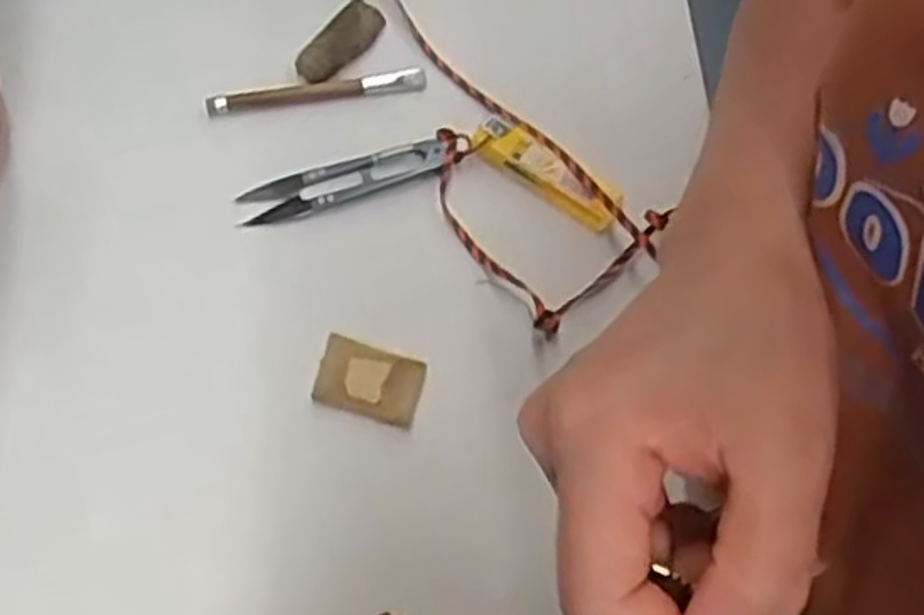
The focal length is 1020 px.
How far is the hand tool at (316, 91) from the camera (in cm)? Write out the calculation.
Edges: (205, 105), (426, 78)
Real size across the line of sight: about 11.4 cm
Apparent size = sqrt((426 - 205)^2 + (105 - 78)^2) = 223 px
Distance = focal length * real size / apparent size = 1020 * 11.4 / 223 = 52.1 cm
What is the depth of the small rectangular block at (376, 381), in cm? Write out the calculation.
Edges: (318, 366), (419, 399)
Real size across the line of sight: about 4.8 cm
Apparent size = sqrt((419 - 318)^2 + (399 - 366)^2) = 106 px
Distance = focal length * real size / apparent size = 1020 * 4.8 / 106 = 46.2 cm
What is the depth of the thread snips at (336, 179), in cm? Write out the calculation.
Edges: (244, 201), (462, 135)
Real size across the line of sight: about 11.2 cm
Apparent size = sqrt((462 - 244)^2 + (201 - 135)^2) = 228 px
Distance = focal length * real size / apparent size = 1020 * 11.2 / 228 = 50.1 cm
